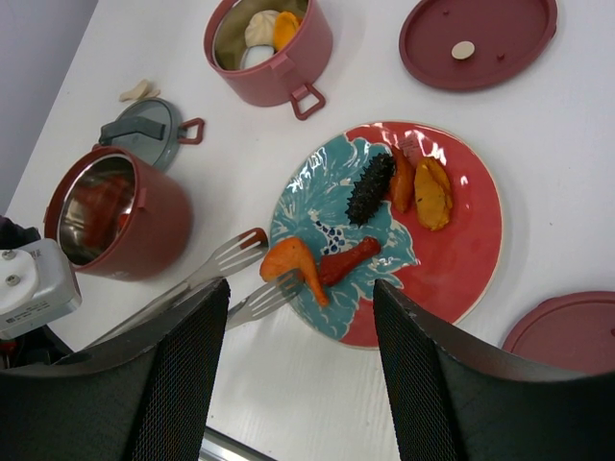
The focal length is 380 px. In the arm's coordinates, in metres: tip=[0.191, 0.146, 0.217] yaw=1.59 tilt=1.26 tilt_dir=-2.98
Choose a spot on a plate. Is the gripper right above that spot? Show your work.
Plate: at (509, 33)
Where the gripper would land: (398, 333)
Error right in the image ≈ 0.135 m
Error up in the image ≈ 0.276 m
Image right, in the arm's axes = (cos(yaw), sin(yaw)) = (cos(1.59), sin(1.59)) = (-0.019, 1.000)
Image up, in the arm's axes = (-sin(yaw), cos(yaw)) = (-1.000, -0.019)
Move = error right · image right + error up · image up = 0.135 · (-0.019, 1.000) + 0.276 · (-1.000, -0.019) = (-0.279, 0.130) m
Goal = tip + move = (0.191, 0.146) + (-0.279, 0.130) = (-0.088, 0.276) m
Distance to move = √((-0.279)² + 0.130²) = 0.308 m
Lined up (within 0.02 m)? 0.308 ≥ 0.02, so no
